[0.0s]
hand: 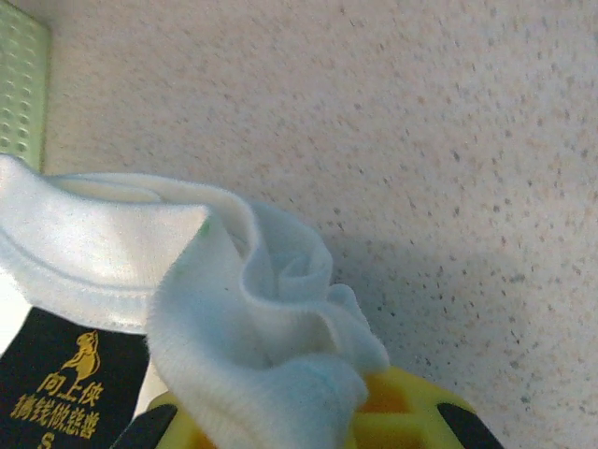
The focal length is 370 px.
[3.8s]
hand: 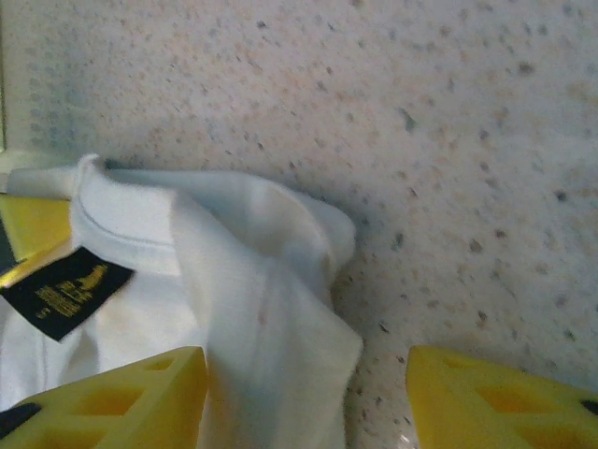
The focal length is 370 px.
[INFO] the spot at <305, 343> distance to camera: 4 in
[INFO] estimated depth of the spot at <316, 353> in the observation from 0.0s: 3 in
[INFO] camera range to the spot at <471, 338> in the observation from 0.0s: 8 in
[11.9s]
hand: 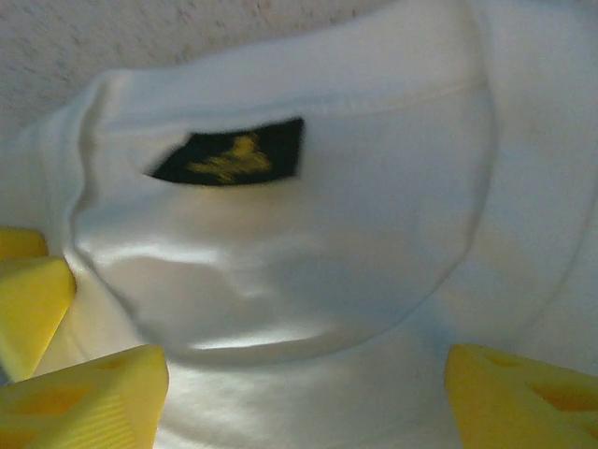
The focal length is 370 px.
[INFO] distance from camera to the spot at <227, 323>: 5 in
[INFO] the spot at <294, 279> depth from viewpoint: 5 in
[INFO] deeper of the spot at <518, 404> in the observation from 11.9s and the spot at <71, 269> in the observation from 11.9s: the spot at <71, 269> in the observation from 11.9s
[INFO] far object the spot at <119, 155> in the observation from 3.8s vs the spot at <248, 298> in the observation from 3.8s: the spot at <119, 155> in the observation from 3.8s
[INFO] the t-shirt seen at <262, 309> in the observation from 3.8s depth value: 4 in
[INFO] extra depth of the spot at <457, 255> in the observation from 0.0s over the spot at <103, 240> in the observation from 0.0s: 3 in
